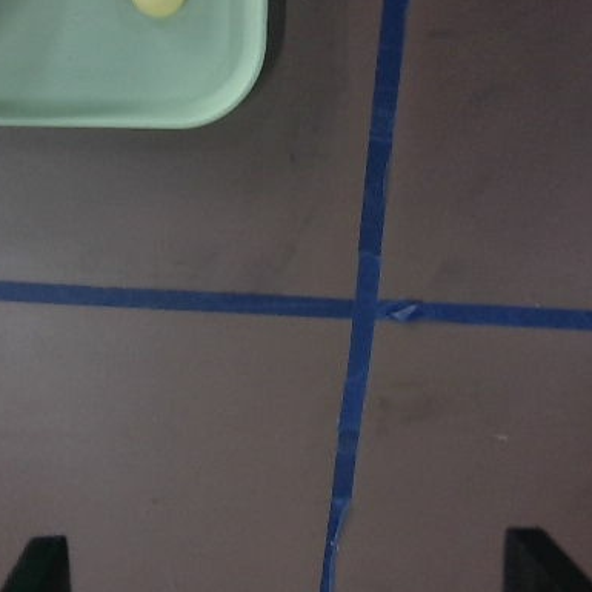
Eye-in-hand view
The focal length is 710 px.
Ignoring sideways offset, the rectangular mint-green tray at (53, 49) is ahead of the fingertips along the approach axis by 15 cm.
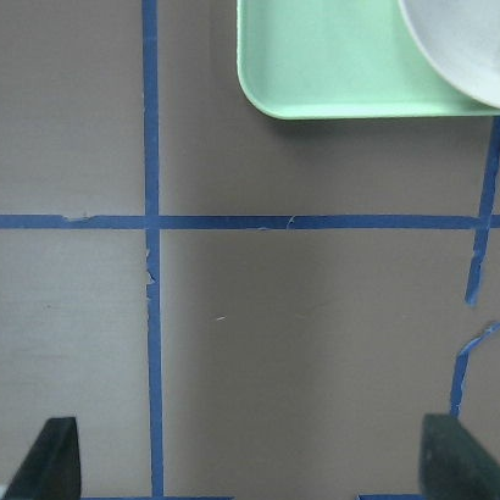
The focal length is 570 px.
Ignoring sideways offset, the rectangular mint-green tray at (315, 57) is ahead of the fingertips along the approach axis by 26 cm.
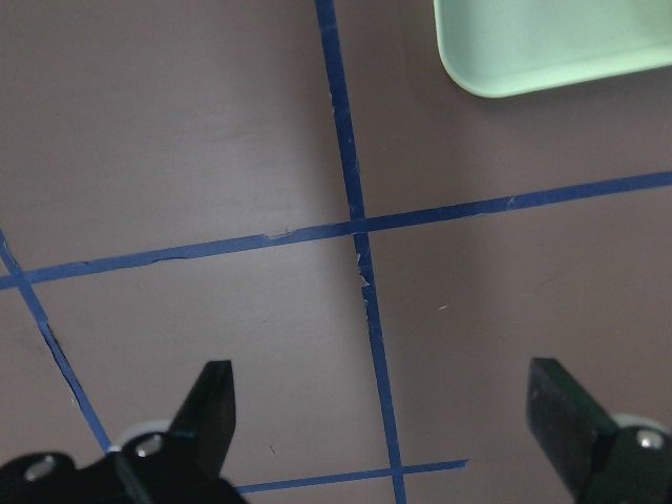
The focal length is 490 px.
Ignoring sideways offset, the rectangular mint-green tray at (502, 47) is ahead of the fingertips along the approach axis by 15 cm.
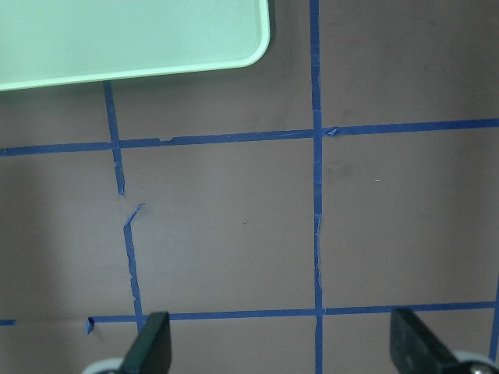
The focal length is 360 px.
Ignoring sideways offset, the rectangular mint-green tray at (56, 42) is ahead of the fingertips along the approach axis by 27 cm.
